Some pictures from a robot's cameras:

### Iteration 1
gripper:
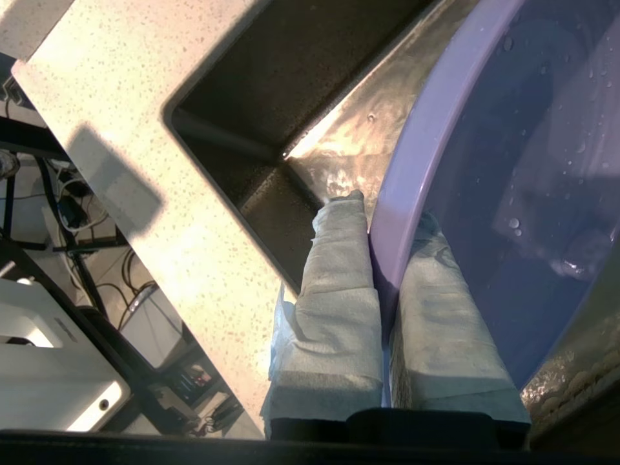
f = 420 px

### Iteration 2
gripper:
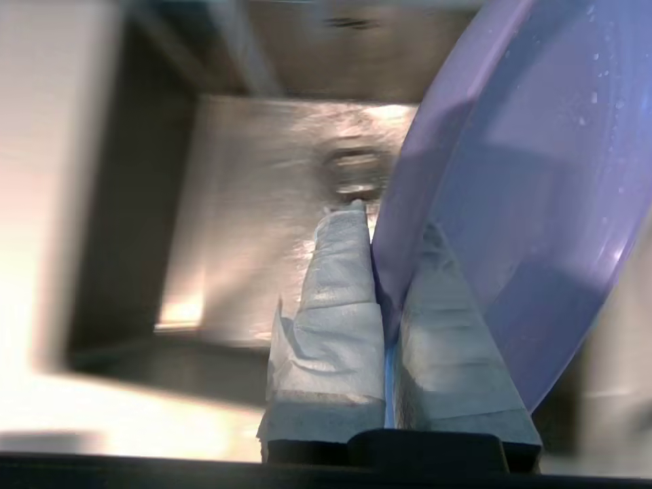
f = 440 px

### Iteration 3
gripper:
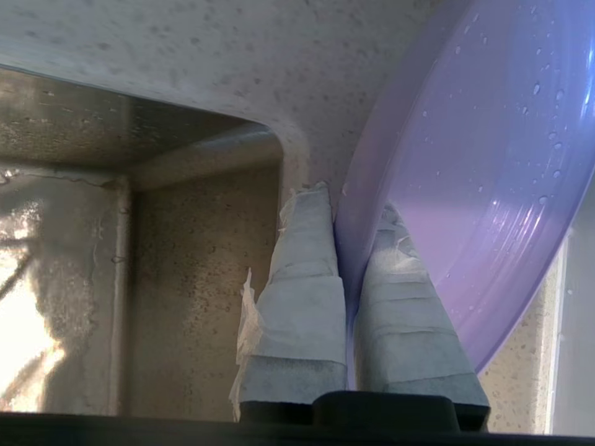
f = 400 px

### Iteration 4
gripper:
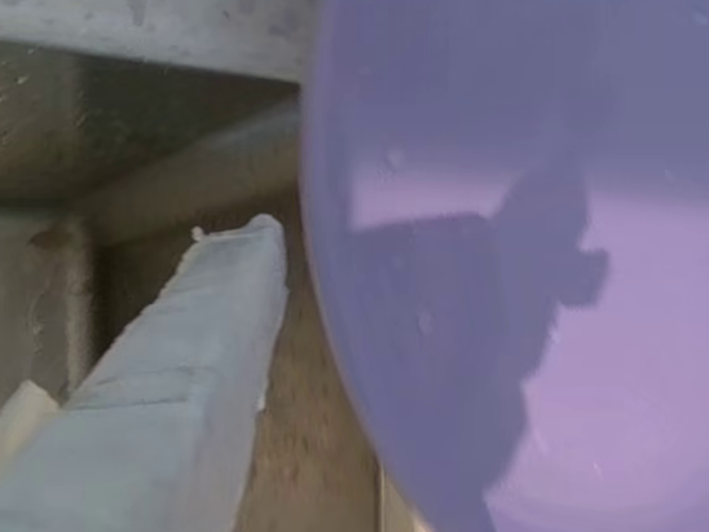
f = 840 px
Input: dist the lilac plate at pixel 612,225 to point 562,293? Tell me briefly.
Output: I'd say 2.3 cm.
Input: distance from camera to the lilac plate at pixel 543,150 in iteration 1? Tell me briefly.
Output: Roughly 18.8 cm.
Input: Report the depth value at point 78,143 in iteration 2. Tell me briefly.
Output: Estimated at 46.7 cm.
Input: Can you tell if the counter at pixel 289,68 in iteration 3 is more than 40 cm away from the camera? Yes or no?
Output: no
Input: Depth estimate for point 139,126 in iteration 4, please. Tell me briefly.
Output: About 21.9 cm.
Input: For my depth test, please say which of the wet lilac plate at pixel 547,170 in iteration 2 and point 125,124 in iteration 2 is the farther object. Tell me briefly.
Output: Looks like point 125,124 in iteration 2.
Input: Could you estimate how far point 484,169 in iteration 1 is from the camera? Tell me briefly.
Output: Looks like 17.1 cm.
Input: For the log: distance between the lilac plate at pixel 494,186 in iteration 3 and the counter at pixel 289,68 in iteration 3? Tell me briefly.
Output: I'd say 12.1 cm.
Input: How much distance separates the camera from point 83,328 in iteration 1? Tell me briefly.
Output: 51.7 cm or so.
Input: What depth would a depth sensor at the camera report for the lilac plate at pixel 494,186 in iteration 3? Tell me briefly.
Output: Approximately 20.4 cm.
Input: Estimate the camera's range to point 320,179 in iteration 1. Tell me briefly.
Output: Roughly 57.2 cm from the viewpoint.
